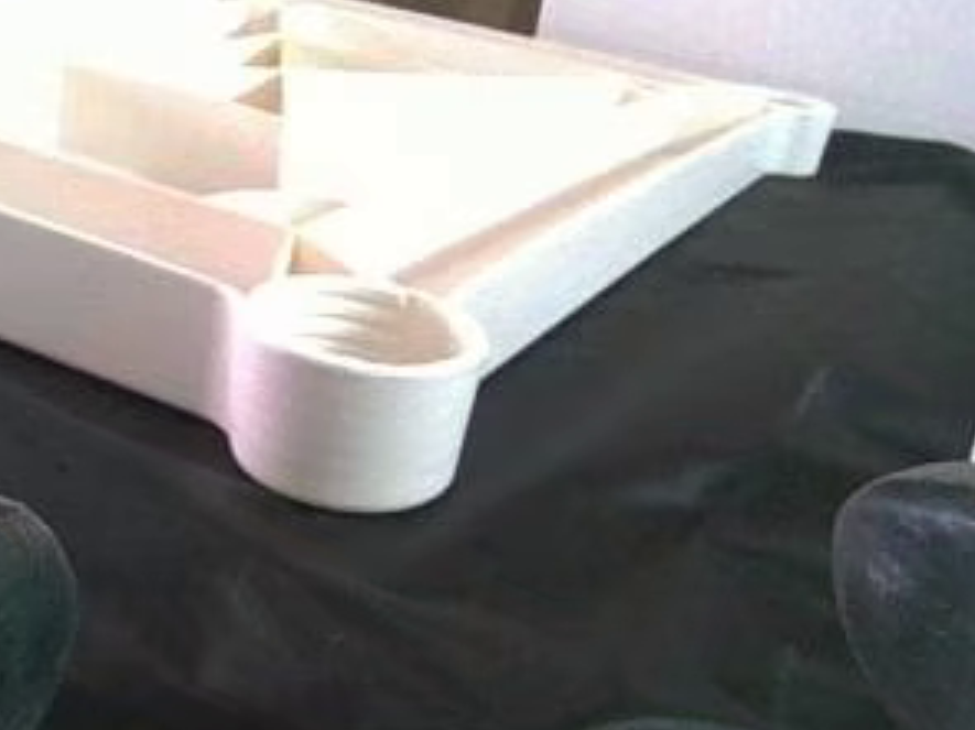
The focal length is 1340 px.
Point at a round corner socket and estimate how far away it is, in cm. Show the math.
Pixel: (355, 371)
Edges: (230, 363), (467, 423)
Span in pixels = sqrt((467 - 230)^2 + (423 - 363)^2) = 244 px
Actual span: about 4.8 cm
Depth = focal length * actual span / span in pixels = 1340 * 4.8 / 244 = 26.4 cm
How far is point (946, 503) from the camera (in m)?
0.09
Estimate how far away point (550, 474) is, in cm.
29.3
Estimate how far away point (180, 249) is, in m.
0.30
